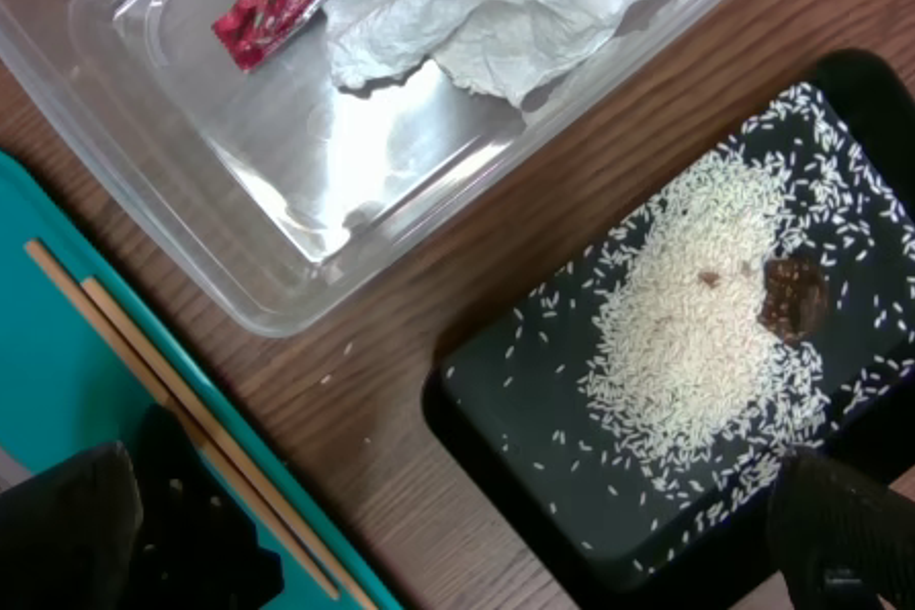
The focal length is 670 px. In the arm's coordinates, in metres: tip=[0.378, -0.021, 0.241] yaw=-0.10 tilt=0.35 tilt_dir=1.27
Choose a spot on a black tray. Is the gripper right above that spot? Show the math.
Black tray: pixel (891, 432)
Where the gripper would land: (419, 265)
Offset right in the picture ≈ 0.247 m
Offset up in the picture ≈ -0.088 m
Picture right, in the arm's axes = (cos(yaw), sin(yaw)) = (cos(-0.10), sin(-0.10)) = (0.995, -0.100)
Picture up, in the arm's axes = (-sin(yaw), cos(yaw)) = (0.100, 0.995)
Move = offset right · picture right + offset up · picture up = 0.247 · (0.995, -0.100) + (-0.088) · (0.100, 0.995) = (0.237, -0.112) m
Goal = tip + move = (0.378, -0.021) + (0.237, -0.112) = (0.615, -0.133) m
Length of the move = √(0.237² + (-0.112)²) = 0.262 m
Lined up (within 0.02 m)? 0.262 ≥ 0.02, so no
